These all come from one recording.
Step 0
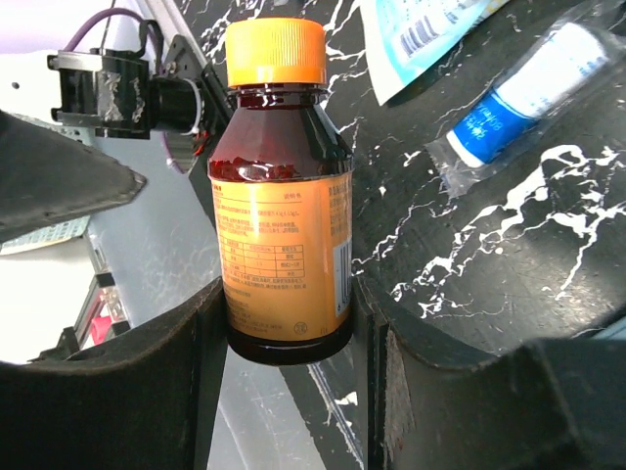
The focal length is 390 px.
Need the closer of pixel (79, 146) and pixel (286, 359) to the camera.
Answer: Pixel (286, 359)
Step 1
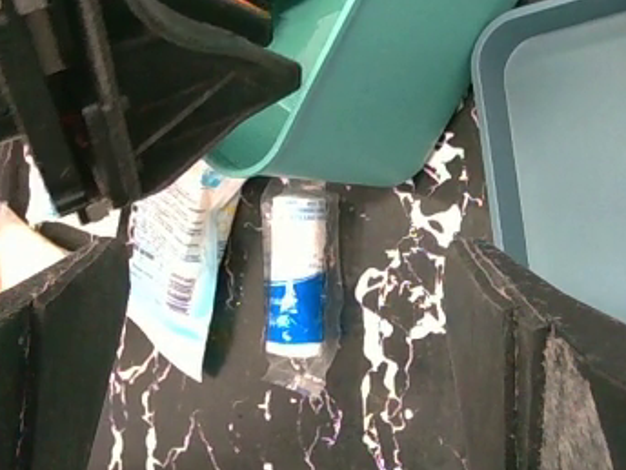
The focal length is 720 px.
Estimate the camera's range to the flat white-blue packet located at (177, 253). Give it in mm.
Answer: ~416 millimeters
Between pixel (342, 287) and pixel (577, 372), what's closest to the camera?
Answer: Pixel (577, 372)
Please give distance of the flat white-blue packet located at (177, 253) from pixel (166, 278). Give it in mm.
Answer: ~19 millimeters
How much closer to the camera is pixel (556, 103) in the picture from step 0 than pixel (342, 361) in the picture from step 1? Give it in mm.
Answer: 187 millimeters
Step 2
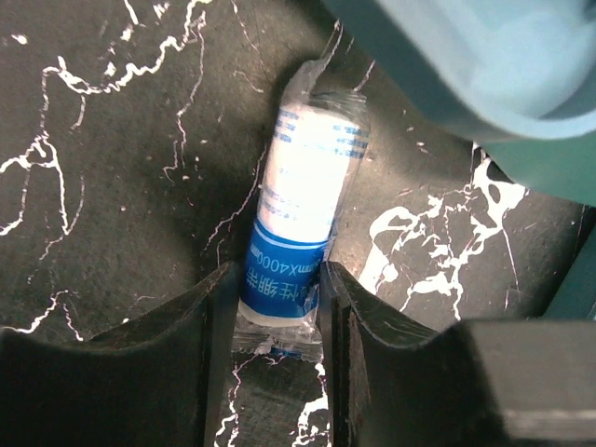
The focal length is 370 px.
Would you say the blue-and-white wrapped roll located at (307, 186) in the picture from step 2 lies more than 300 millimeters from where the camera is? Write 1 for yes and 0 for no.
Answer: 0
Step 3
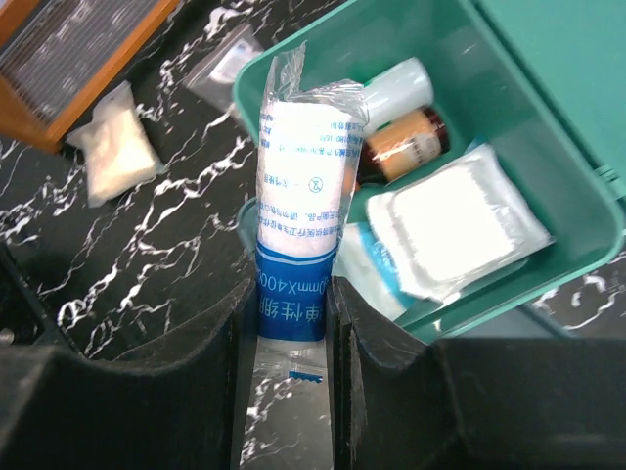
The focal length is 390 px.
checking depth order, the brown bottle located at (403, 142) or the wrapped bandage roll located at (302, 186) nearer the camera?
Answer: The wrapped bandage roll
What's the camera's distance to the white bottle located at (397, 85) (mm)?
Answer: ~316 millimeters
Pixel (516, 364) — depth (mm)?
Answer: ~33 millimeters
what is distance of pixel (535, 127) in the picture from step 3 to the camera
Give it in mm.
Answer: ~226 millimeters
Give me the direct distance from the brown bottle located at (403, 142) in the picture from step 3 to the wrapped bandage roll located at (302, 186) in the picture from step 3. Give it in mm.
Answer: ~213 millimeters
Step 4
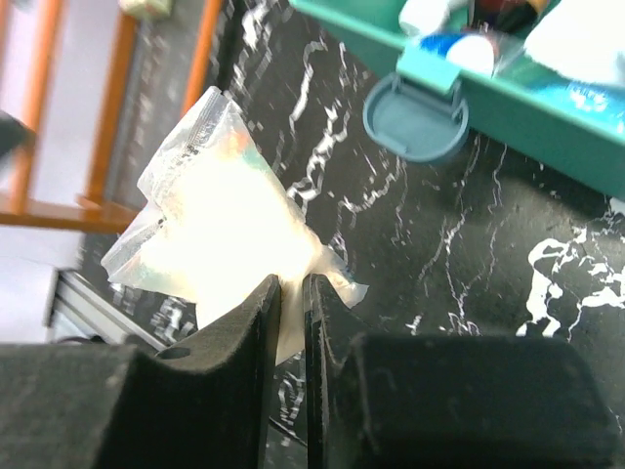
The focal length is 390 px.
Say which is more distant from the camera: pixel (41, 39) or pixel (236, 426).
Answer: Pixel (41, 39)
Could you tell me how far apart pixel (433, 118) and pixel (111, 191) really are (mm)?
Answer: ~476 millimeters
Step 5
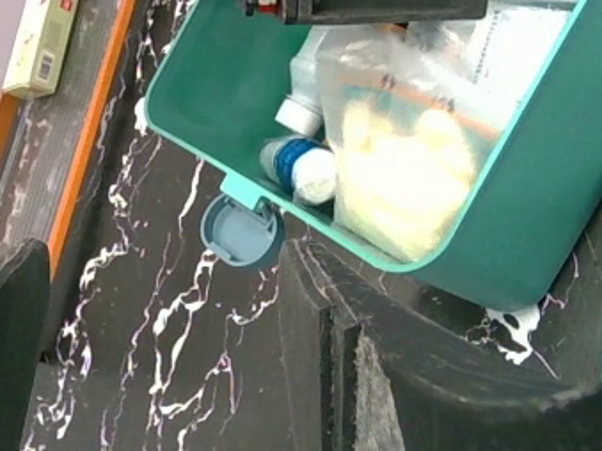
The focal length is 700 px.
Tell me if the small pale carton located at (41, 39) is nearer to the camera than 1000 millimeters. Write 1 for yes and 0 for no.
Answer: 1
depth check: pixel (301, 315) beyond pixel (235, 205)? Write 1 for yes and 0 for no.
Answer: 0
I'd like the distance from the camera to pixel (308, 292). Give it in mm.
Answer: ~117 millimeters
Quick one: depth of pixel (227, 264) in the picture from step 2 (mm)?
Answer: ~136 millimeters
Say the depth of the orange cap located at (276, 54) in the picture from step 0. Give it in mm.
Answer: ~99 millimeters
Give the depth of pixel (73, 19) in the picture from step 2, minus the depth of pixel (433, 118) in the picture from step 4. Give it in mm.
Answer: -33 millimeters
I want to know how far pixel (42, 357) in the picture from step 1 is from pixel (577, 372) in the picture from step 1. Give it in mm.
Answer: ~71 millimeters
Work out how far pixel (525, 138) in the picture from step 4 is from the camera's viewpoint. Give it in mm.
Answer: ~186 millimeters
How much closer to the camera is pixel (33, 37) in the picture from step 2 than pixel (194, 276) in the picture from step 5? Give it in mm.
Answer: 381 millimeters
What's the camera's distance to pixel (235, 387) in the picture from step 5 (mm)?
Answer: ~466 millimeters
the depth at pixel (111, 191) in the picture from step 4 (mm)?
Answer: ~515 millimeters
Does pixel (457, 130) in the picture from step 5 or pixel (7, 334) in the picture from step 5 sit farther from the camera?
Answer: Pixel (457, 130) in the picture from step 5
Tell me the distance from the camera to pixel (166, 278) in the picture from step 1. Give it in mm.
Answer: ~426 millimeters
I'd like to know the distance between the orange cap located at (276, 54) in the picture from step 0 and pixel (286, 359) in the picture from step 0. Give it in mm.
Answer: ~85 millimeters
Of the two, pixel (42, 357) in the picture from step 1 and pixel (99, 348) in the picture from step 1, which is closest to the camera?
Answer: Pixel (42, 357) in the picture from step 1
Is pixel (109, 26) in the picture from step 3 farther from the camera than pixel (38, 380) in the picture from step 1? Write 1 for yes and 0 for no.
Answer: 1
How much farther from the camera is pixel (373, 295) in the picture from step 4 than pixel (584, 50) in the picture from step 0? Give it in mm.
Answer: 108 millimeters
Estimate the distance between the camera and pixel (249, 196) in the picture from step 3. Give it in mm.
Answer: ~381 millimeters
